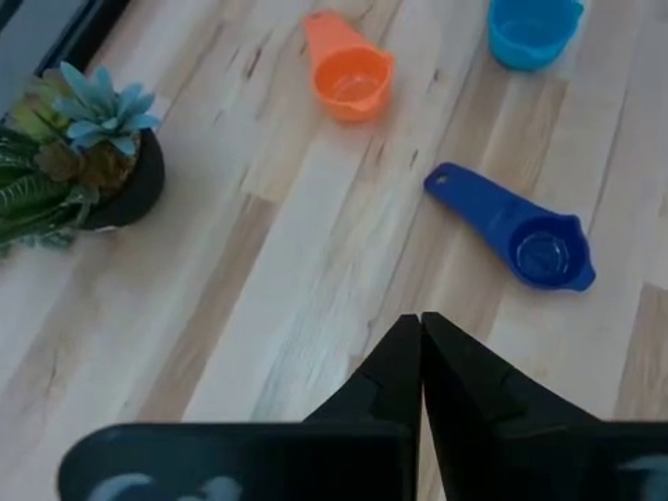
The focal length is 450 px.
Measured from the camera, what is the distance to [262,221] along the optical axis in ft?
1.157

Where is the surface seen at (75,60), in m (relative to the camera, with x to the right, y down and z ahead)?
(-0.225, -0.167, 0.417)

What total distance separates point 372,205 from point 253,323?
0.123 meters

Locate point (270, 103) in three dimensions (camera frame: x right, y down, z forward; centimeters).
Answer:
(-5.2, -12.3, 38.7)

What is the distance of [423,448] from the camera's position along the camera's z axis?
0.931ft

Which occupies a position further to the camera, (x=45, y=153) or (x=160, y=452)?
(x=45, y=153)

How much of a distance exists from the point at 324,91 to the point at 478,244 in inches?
6.69

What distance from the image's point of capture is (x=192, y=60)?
414 mm

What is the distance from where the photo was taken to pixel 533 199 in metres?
0.322

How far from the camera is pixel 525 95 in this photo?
13.82 inches

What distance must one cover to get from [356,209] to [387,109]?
0.091 m

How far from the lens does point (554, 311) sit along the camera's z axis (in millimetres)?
295

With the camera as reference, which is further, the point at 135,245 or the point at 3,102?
the point at 3,102

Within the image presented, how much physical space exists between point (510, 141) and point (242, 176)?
0.212 m

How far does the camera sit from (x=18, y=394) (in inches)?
13.38

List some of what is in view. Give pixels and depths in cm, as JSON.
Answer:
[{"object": "dark blue cup", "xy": [540, 253], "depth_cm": 30.0}, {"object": "orange cup", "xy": [350, 70], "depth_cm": 36.5}, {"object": "small spiky potted plant", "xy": [81, 153], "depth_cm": 28.4}]

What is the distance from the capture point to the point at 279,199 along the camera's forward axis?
1.169 feet

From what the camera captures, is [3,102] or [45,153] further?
[3,102]
